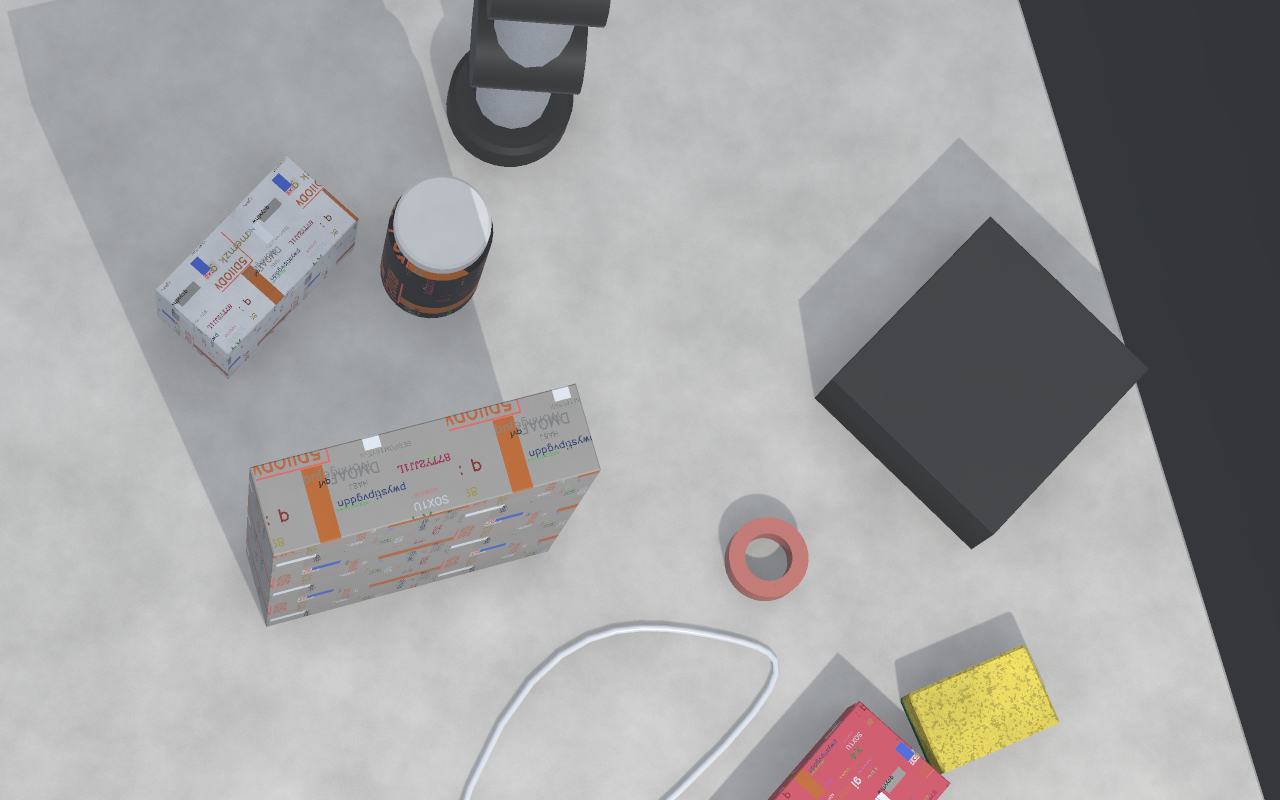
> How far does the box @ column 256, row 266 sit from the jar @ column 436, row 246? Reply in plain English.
About 0.4 ft, straight-line.
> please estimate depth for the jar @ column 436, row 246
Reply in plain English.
I'd say 6.2 ft.
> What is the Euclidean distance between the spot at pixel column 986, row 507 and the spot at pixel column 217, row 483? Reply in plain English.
About 1.7 ft, straight-line.
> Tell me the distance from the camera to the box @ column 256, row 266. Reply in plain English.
Its depth is about 6.3 ft.
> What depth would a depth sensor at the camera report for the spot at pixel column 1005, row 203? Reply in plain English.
It's roughly 6.8 ft from the lens.
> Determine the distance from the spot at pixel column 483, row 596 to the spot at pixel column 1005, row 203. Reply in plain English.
About 1.5 ft.
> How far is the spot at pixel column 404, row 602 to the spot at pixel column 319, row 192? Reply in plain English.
Somewhere around 0.9 ft.
